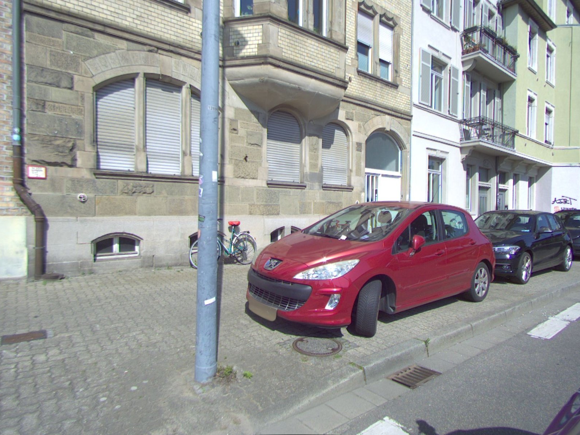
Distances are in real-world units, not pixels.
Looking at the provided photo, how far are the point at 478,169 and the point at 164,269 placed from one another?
14485mm

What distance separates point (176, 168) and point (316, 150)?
3.87m

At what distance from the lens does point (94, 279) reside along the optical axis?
6188 millimetres

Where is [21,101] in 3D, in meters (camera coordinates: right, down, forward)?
(-4.34, -1.80, 5.90)

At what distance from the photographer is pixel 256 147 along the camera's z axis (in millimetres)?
8601

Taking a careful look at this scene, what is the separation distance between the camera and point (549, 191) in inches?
822

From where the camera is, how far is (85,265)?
6437mm

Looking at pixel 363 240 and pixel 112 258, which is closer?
pixel 363 240

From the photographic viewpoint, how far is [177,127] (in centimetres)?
761

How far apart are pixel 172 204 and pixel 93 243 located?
5.19 feet

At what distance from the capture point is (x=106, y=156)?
22.4 ft

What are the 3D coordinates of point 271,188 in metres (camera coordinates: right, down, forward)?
(-0.45, -0.70, 8.91)

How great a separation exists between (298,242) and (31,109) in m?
5.01

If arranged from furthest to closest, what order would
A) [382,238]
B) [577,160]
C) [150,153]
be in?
1. [577,160]
2. [150,153]
3. [382,238]

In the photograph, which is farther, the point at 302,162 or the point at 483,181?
the point at 483,181

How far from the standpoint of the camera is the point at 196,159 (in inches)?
311

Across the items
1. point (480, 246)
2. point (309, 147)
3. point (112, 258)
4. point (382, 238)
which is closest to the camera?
point (382, 238)

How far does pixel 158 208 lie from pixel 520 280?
7290 millimetres

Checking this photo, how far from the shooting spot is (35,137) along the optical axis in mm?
5975

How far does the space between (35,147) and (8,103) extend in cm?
75

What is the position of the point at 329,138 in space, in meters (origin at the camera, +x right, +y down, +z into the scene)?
(1.15, -2.19, 10.34)

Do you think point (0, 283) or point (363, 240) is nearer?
point (363, 240)

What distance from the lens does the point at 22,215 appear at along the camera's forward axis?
19.8 ft
